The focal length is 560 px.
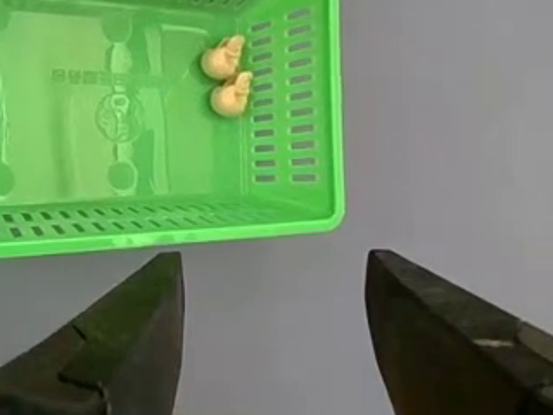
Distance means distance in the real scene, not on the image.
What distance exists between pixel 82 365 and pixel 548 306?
1.292 ft

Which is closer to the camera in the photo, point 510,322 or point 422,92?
point 510,322

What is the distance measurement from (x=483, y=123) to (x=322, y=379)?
18.7 cm

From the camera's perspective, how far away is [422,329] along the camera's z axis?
85 millimetres

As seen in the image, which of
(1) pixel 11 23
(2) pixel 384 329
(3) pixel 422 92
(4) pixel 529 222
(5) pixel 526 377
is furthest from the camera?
(4) pixel 529 222

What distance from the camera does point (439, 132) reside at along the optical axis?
342 millimetres

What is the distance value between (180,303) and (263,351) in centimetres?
19.1

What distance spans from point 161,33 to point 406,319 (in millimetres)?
196

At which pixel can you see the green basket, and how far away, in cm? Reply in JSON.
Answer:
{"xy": [123, 90], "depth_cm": 23.7}

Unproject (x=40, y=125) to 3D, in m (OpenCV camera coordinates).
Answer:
(-0.096, -0.033, 0.218)

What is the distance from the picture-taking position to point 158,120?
0.805 ft

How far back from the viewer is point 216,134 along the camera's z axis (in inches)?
10.25

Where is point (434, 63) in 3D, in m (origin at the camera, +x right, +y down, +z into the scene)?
(0.092, -0.085, 0.340)

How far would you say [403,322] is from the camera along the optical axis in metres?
0.09

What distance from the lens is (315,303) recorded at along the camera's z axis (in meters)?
0.29

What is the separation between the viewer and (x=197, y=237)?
0.640 ft

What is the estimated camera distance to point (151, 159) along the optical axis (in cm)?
24.3

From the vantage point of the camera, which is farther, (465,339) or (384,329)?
(384,329)
